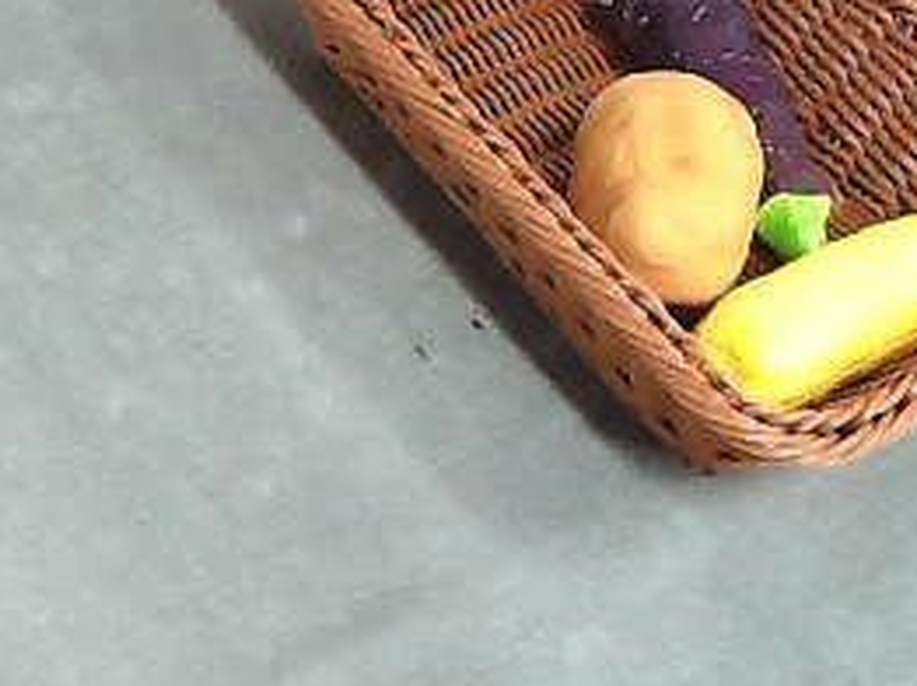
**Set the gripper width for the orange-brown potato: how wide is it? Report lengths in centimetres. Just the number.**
5.8

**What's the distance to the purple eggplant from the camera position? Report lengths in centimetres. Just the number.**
54.9

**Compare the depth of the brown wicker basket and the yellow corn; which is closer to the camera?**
yellow corn

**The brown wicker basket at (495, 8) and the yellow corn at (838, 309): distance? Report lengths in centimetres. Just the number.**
19.2

